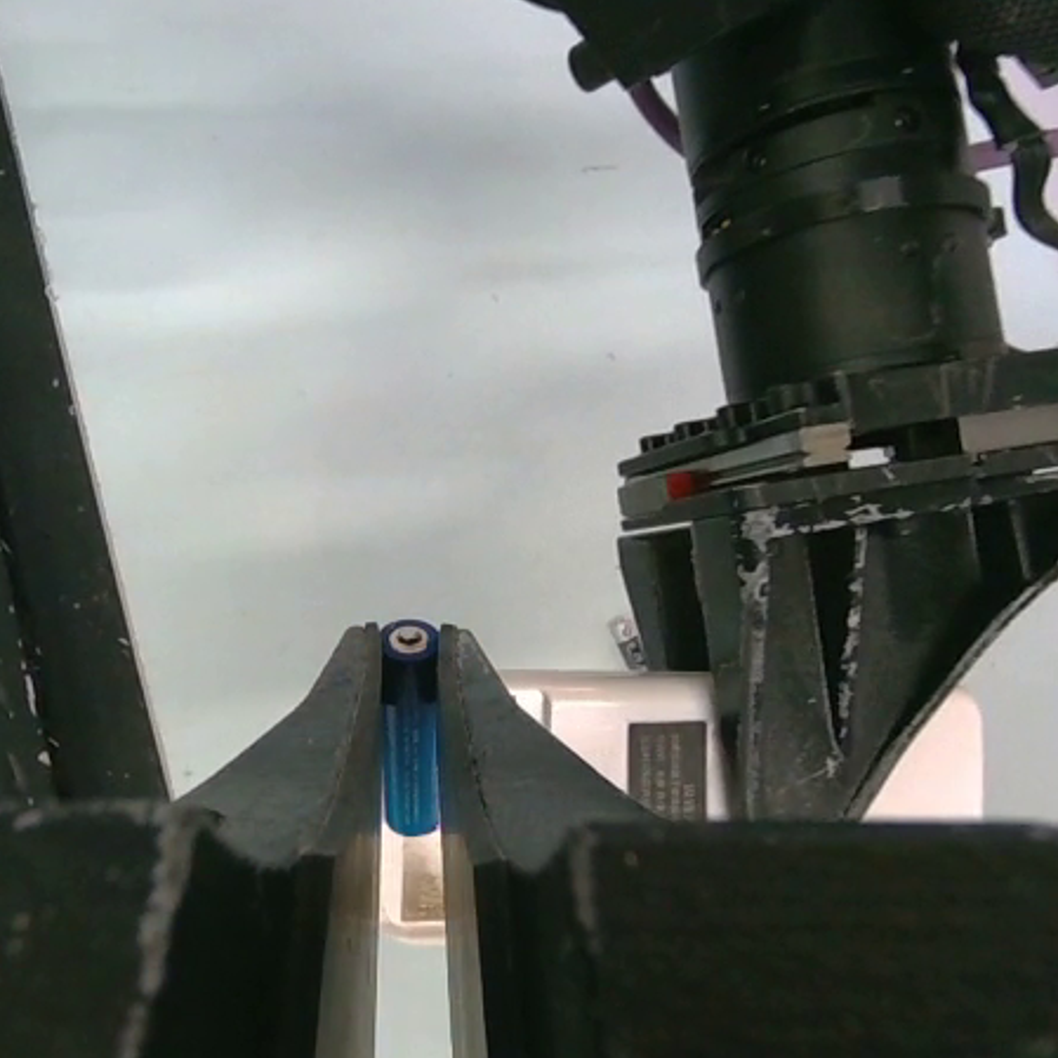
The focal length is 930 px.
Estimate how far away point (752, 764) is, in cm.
18.4
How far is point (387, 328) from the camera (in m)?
0.45
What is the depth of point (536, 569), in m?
0.44
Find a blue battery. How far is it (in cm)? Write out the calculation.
Location: (411, 642)
Opposite edges: (410, 623), (410, 835)
Size in the image = 835 - 623 = 212 px
Actual size ≈ 3.4 cm
Distance = focal length · actual size / size in the image = 930 · 3.4 / 212 = 14.9 cm
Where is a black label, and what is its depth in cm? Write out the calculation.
Location: (668, 752)
Opposite edges: (627, 771), (705, 771)
Size in the image = 705 - 627 = 78 px
Actual size ≈ 1.7 cm
Distance = focal length · actual size / size in the image = 930 · 1.7 / 78 = 20.3 cm
